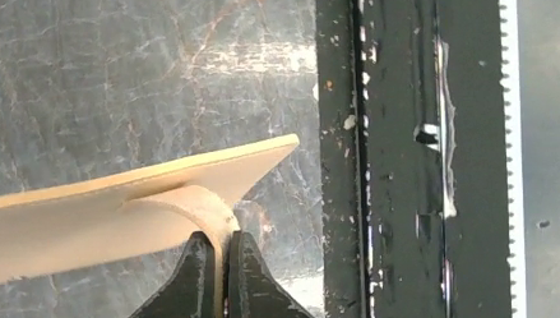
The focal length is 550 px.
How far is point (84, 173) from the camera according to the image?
39.3cm

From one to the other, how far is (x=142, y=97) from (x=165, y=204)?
259mm

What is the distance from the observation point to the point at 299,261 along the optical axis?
0.421m

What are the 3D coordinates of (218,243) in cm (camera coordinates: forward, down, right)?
(13.0, 2.0, -1.5)

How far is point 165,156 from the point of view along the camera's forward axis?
15.90 inches

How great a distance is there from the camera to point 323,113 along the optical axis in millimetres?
431

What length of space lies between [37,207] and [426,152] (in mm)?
340

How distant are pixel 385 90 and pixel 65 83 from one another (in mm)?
240

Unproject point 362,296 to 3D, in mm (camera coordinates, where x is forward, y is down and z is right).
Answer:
(432, 107, 63)

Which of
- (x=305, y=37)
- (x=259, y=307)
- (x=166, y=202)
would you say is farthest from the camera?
(x=305, y=37)

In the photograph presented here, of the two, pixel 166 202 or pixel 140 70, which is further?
pixel 140 70

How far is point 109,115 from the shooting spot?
397 mm

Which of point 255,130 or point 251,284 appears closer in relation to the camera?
point 251,284

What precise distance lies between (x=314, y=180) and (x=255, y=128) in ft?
0.196

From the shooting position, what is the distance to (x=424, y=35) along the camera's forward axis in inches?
17.39

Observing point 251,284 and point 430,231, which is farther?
point 430,231

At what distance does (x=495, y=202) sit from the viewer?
1.466ft

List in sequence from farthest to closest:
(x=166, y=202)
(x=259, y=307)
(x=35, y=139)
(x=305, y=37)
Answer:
1. (x=305, y=37)
2. (x=35, y=139)
3. (x=166, y=202)
4. (x=259, y=307)

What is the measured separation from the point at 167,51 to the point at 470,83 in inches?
9.23

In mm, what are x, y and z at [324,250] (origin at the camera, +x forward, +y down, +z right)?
(427, 71, 33)

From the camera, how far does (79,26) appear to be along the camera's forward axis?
15.50 inches

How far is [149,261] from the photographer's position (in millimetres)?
401

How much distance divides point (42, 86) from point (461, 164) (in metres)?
0.321
